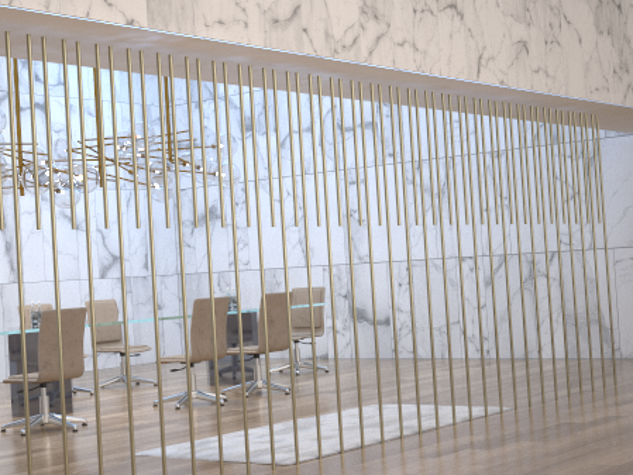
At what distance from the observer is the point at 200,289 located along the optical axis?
18.2 metres

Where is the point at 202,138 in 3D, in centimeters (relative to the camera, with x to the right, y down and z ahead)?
(-66, -57, 720)

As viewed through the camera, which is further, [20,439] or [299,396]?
[299,396]

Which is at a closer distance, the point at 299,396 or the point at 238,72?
the point at 238,72

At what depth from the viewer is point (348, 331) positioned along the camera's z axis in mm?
16667

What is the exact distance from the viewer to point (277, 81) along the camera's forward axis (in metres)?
8.61

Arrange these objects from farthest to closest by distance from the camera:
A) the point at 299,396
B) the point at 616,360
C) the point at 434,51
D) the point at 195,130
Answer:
the point at 195,130 > the point at 616,360 > the point at 299,396 > the point at 434,51

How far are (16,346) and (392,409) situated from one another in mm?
3507

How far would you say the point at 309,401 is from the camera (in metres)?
11.5

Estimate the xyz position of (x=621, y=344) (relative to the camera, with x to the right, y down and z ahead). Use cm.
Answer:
(339, 120, 1453)

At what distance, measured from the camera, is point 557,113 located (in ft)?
36.2

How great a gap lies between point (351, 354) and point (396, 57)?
865 centimetres

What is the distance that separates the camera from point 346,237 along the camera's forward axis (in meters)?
16.7

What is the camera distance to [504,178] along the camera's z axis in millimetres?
15339

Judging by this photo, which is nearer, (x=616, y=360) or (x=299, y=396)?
(x=299, y=396)

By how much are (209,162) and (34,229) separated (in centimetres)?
443

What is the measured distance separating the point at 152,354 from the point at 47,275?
230 centimetres

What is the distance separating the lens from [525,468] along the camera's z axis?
23.8 feet

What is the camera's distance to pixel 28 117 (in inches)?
639

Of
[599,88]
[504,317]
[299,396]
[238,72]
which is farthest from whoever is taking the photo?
[504,317]

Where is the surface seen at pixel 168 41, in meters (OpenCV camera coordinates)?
(-0.82, -1.09, 6.89)

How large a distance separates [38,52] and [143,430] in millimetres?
3870

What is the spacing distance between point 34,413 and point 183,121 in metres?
7.79
